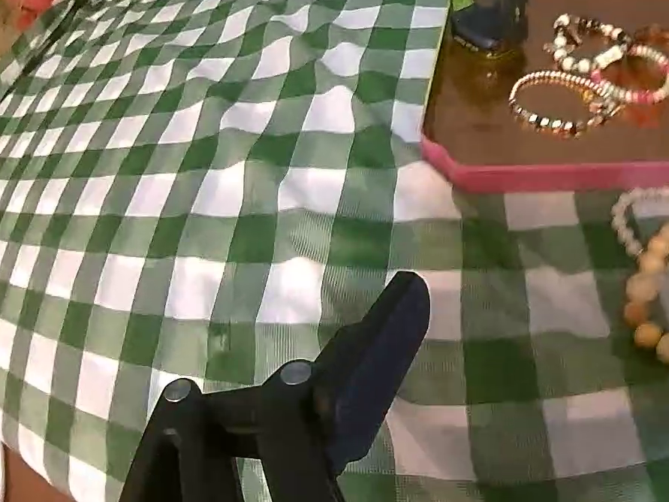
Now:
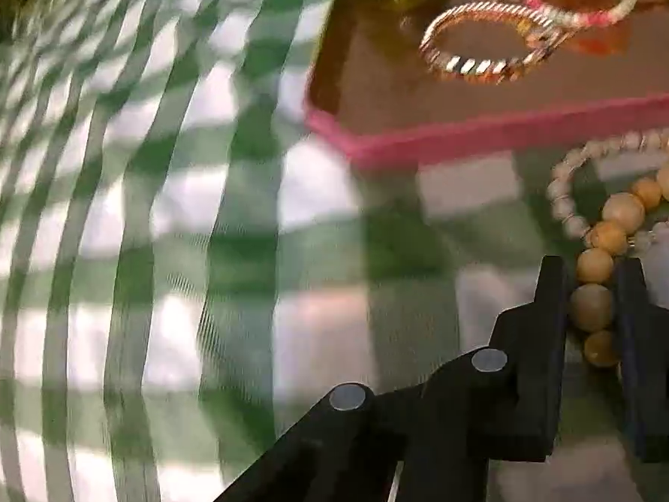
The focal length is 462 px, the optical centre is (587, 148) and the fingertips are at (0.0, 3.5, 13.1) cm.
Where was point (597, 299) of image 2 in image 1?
[642, 303]
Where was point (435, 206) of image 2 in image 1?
[515, 221]
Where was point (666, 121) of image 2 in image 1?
out of view
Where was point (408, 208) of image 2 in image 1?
[495, 220]
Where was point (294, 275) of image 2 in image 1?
[404, 257]
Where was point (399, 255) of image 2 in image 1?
[486, 253]
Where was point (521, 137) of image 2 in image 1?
[580, 181]
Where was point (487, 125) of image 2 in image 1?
[561, 170]
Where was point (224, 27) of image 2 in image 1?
[336, 52]
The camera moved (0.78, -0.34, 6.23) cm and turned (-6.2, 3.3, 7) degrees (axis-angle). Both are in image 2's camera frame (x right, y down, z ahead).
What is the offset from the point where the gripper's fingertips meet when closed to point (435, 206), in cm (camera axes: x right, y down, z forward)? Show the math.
Match in image 1: (515, 221)
Lens distortion: too large to triangulate
Depth ~ 14.1 cm
Right of the camera ~ -4.8 cm
Down from the camera ~ 1.8 cm
Offset = (right, down, depth) - fingertips = (-4.8, 1.8, 14.1) - (0.0, 3.5, 13.1) = (-4.8, -1.7, 1.0) cm
Would the fingertips close on that exact spot? maybe
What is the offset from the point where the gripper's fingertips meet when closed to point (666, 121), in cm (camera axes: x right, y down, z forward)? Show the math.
Match in image 1: out of view, so can't triangulate
Depth ~ 16.7 cm
Right of the camera = (x - centre x) * depth / focal length = (666 - 587) * 16.7 / 462 = 2.9 cm
Down from the camera = (y - centre y) * depth / focal length = (121 - 148) * 16.7 / 462 = -1.0 cm
Offset = (right, down, depth) - fingertips = (2.9, -1.0, 16.7) - (0.0, 3.5, 13.1) = (2.9, -4.5, 3.6) cm
Would the fingertips close on that exact spot? no
